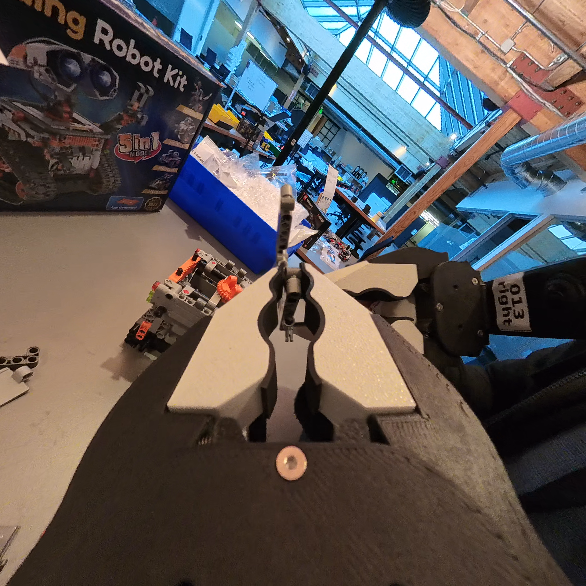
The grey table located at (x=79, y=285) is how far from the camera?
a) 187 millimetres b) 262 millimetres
b) 262 millimetres
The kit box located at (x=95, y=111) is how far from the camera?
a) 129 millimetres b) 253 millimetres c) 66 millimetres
b) 253 millimetres
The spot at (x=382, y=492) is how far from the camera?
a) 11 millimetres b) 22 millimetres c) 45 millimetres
c) 45 millimetres
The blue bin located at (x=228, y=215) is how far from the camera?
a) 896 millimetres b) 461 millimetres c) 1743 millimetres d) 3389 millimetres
b) 461 millimetres
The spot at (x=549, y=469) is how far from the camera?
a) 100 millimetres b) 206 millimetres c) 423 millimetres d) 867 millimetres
b) 206 millimetres
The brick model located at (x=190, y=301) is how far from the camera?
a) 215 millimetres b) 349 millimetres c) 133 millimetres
a) 215 millimetres
